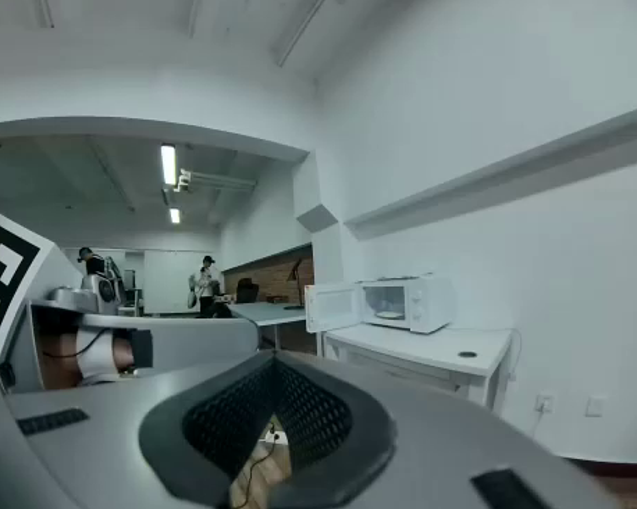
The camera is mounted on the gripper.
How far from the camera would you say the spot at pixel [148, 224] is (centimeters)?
509.8 centimeters
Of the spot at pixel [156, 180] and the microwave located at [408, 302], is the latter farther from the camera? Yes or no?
no
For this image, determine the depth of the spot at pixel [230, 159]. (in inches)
136.6 inches
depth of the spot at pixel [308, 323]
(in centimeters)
107.2 centimeters
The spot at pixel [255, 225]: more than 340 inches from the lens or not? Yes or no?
no
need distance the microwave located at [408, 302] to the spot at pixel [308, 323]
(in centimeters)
51.1 centimeters
